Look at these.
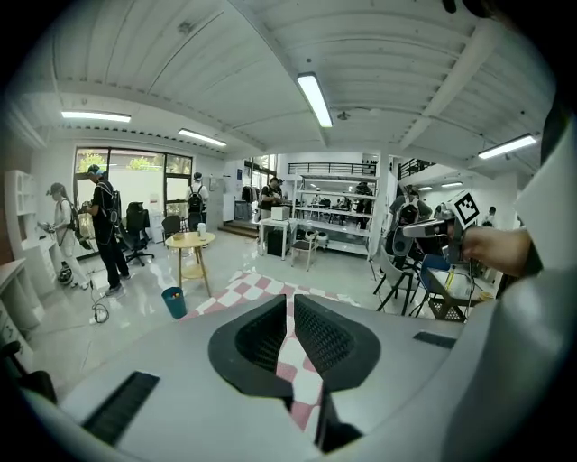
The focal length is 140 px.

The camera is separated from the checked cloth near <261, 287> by 0.69 m.
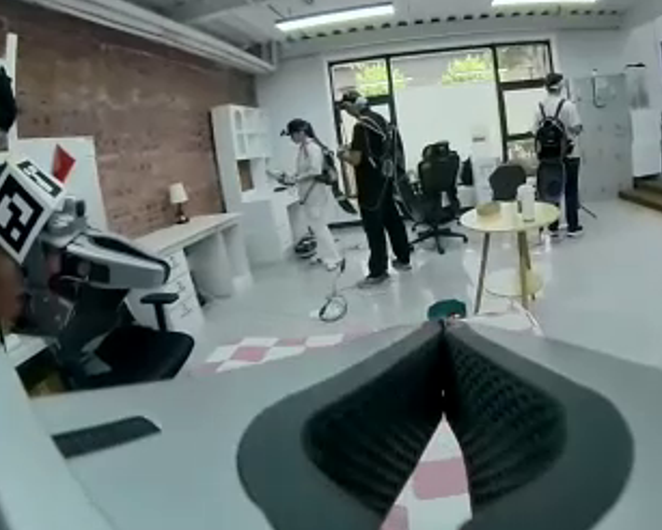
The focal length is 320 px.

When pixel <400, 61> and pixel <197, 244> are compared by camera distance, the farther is pixel <400, 61>.
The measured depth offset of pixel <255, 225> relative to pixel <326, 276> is 0.69 m.
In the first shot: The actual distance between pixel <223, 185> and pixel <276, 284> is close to 5.47 m.
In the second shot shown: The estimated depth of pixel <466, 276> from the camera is 2.90 m.
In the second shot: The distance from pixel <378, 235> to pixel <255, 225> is 1.86 m.
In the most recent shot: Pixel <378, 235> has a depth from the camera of 3.17 m.
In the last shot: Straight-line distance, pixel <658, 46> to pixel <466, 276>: 5.52 m.
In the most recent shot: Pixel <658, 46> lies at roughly 2.85 m from the camera.
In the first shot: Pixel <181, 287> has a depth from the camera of 1.49 m.
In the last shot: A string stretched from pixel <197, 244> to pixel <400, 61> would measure 3.98 m.
